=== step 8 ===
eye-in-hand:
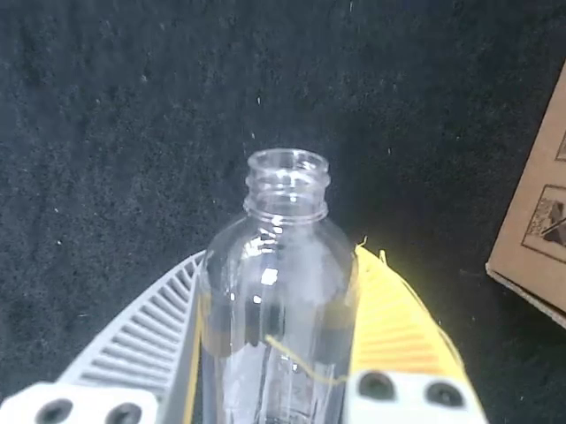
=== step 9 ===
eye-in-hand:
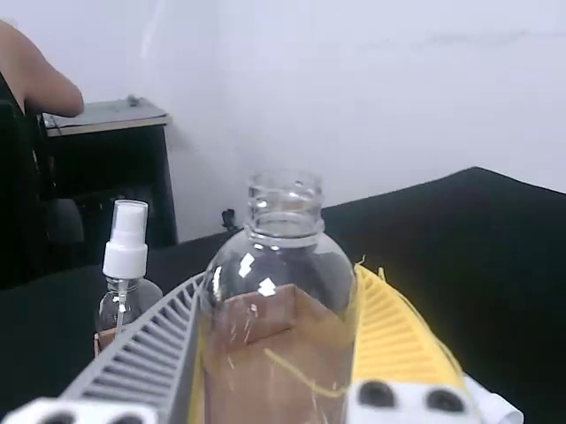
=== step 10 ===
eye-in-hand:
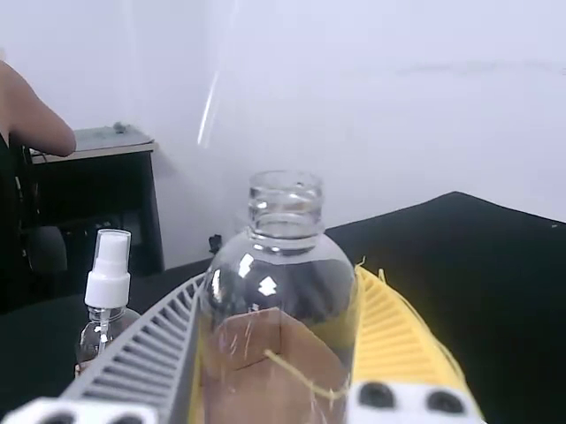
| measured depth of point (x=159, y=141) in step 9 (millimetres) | 1765 |
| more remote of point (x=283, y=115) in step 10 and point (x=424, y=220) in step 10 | point (x=283, y=115) in step 10 |
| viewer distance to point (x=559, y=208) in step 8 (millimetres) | 136 |
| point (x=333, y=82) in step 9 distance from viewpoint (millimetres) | 1070 |
